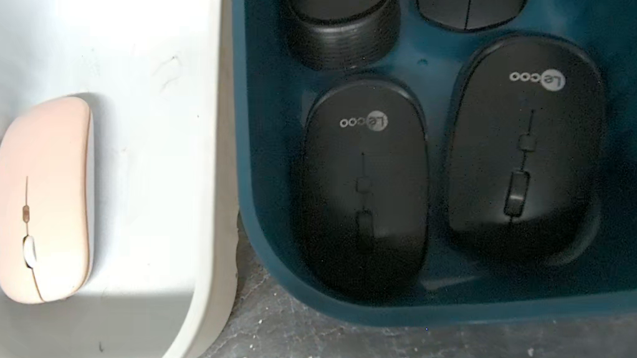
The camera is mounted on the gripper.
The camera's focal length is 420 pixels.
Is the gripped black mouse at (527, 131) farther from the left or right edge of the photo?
Left.
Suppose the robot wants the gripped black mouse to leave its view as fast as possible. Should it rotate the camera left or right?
Left.
